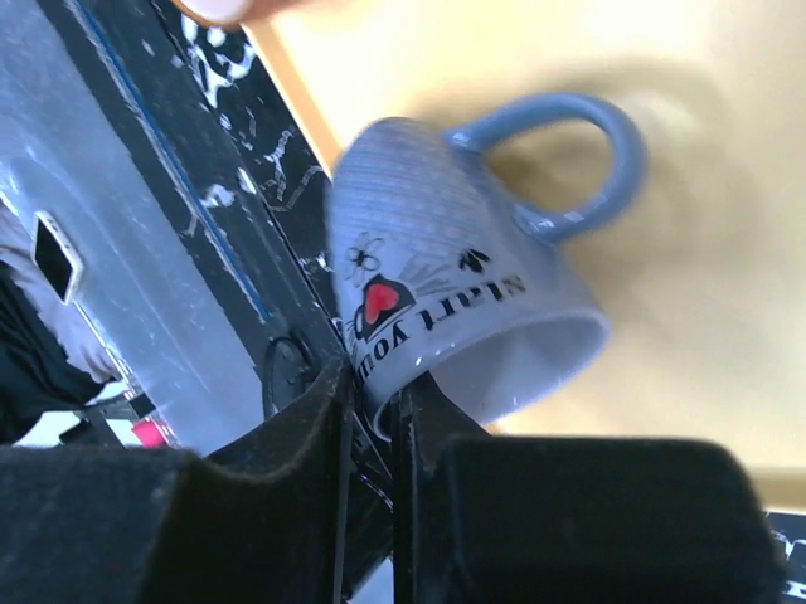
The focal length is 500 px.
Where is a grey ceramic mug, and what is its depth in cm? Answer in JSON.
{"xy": [457, 286], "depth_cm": 11.7}
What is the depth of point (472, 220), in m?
0.128
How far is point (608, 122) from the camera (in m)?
0.127
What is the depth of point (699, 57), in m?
0.121
